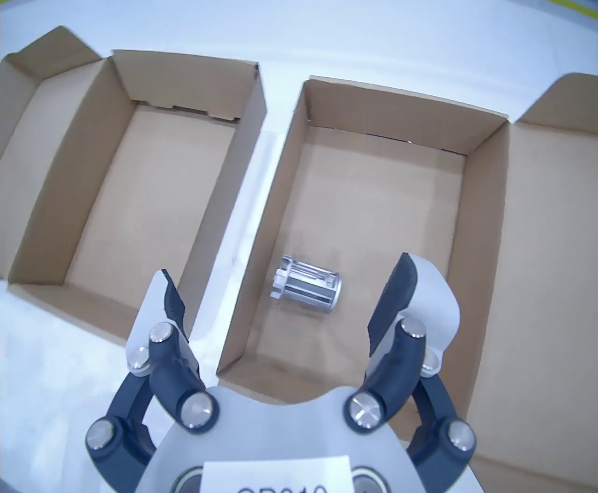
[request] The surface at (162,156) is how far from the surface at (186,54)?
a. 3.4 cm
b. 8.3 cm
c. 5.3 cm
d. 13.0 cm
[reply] d
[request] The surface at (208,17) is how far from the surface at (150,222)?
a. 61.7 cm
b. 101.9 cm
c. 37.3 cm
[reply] c
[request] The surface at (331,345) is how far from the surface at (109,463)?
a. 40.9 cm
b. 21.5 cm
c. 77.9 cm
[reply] b
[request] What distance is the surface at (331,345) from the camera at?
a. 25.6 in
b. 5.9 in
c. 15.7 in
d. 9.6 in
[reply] d
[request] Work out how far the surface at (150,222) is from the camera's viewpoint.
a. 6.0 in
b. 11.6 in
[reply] b
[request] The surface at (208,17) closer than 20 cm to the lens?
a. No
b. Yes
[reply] a
